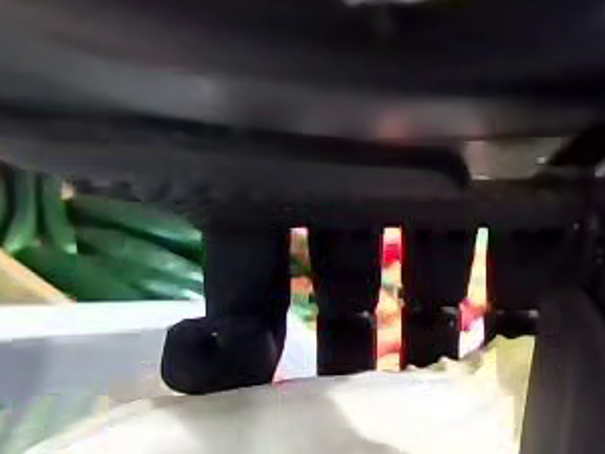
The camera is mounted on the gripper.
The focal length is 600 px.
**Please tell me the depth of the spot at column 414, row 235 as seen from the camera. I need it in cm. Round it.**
Seen from the camera, the spot at column 414, row 235 lies at a depth of 13 cm.

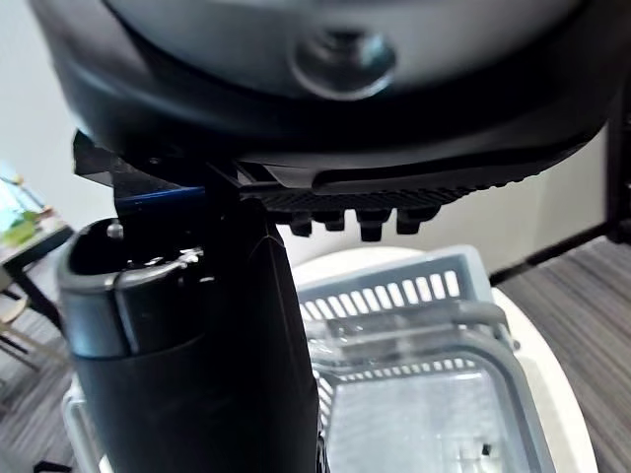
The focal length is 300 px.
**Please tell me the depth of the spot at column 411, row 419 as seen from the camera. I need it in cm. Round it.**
Seen from the camera, the spot at column 411, row 419 lies at a depth of 35 cm.

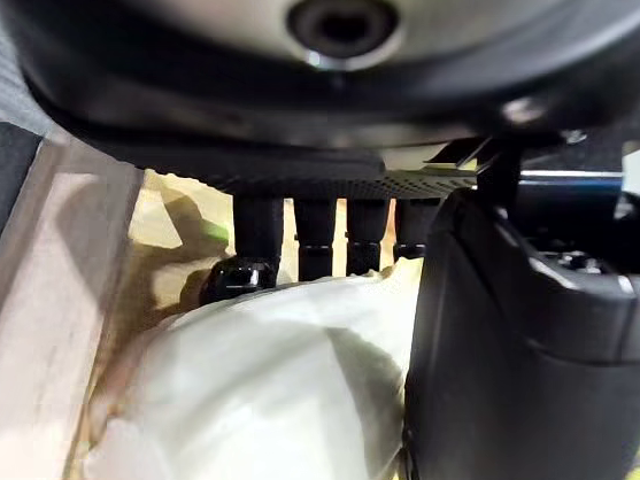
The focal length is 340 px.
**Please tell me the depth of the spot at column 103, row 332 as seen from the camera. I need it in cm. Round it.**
Seen from the camera, the spot at column 103, row 332 lies at a depth of 10 cm.

